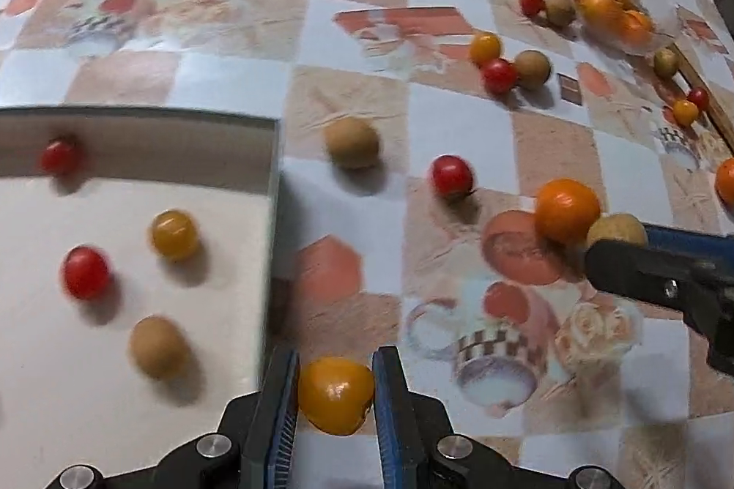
If the arm carries something sideways from the large orange at pixel <565, 208> to the red tomato at pixel <85, 270>, which direction does it move across the picture, left or right?

Left.

If the large orange at pixel <565, 208> were turned to face away from the red tomato at pixel <85, 270>, which way would it face in the image, left or right?

Right.

